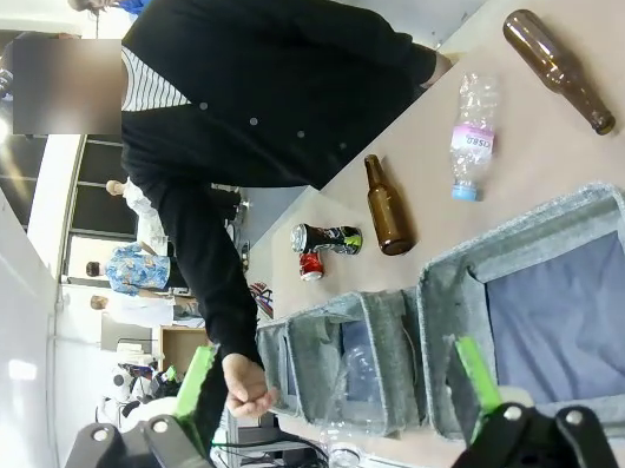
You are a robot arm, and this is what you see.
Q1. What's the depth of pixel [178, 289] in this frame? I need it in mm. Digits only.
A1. 4415

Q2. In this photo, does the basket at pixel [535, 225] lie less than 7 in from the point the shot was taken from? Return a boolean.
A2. false

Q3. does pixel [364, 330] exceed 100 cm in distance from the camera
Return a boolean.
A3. false

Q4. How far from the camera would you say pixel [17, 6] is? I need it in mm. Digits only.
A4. 3549

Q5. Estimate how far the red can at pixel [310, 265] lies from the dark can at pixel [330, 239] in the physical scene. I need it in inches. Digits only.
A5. 6.2

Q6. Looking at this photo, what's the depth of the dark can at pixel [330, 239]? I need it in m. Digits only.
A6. 0.830

